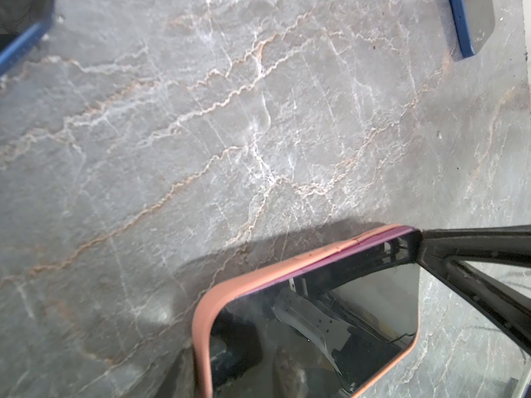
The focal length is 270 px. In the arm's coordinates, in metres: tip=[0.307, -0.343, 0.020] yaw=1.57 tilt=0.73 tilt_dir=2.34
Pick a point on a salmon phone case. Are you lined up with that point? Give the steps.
Salmon phone case: at (202, 333)
Spot straight below the gripper: (226, 357)
Error right in the picture ≈ -0.009 m
Error up in the picture ≈ 0.010 m
Picture right, in the arm's axes = (cos(yaw), sin(yaw)) = (cos(1.57), sin(1.57)) = (0.001, 1.000)
Picture up, in the arm's axes = (-sin(yaw), cos(yaw)) = (-1.000, 0.001)
Move = error right · picture right + error up · picture up = -0.009 · (0.001, 1.000) + 0.010 · (-1.000, 0.001) = (-0.010, -0.009) m
Target = tip + move = (0.307, -0.343) + (-0.010, -0.009) = (0.297, -0.352) m
Distance to move = √((-0.010)² + (-0.009)²) = 0.013 m
Lined up (within 0.02 m)? 0.013 < 0.02, so yes
